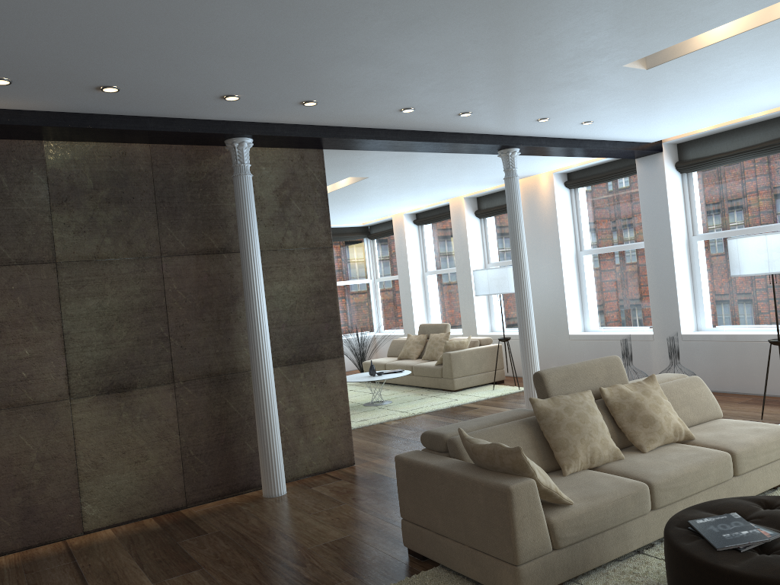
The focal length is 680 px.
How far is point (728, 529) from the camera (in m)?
2.885
